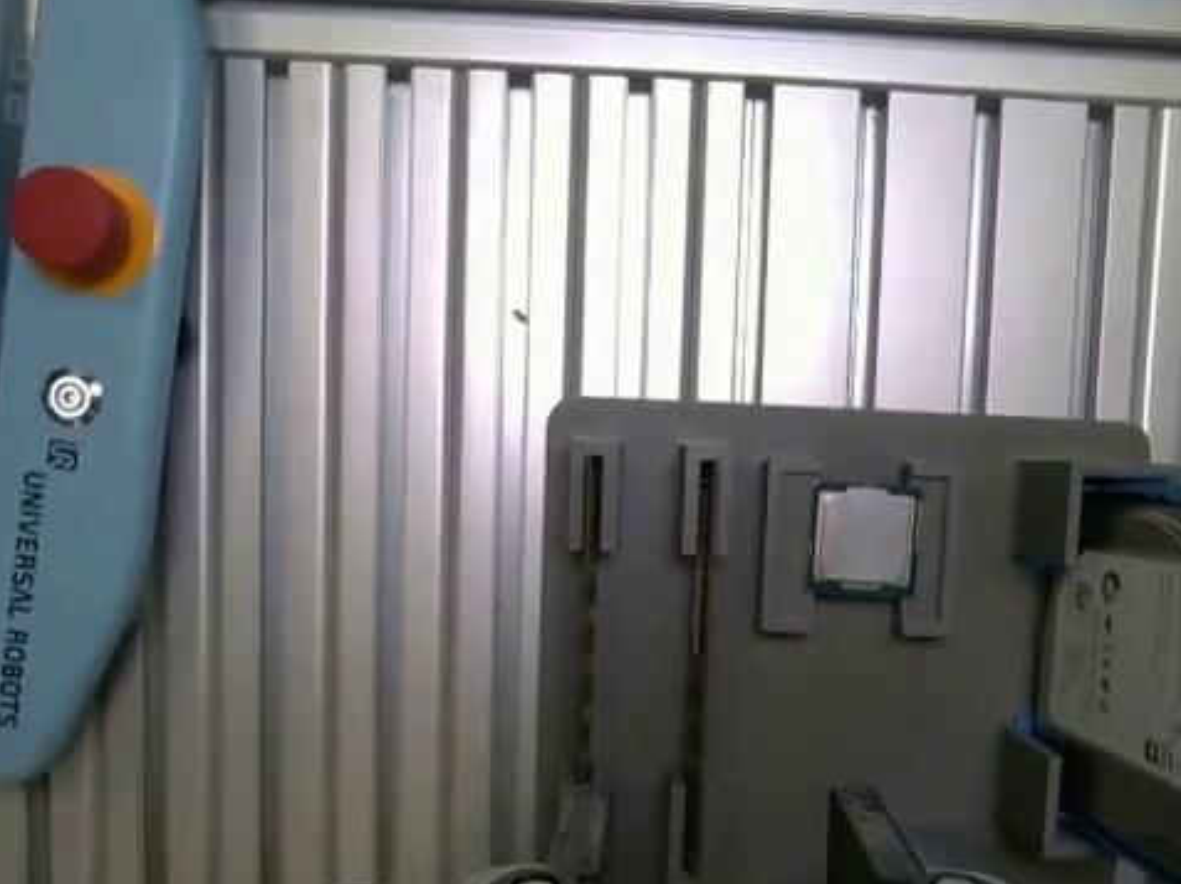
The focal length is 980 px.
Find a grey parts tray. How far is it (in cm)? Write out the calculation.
Location: (761, 647)
Endpoints: (543, 652), (1036, 668)
Apparent span = √((1036 - 543)² + (668 - 652)²) = 493 px
Actual span ≈ 17.0 cm
Distance from the camera = focal length × actual span / apparent span = 980 × 17.0 / 493 = 33.8 cm
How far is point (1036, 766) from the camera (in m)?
0.313
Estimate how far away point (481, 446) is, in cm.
33.1
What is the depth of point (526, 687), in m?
0.338
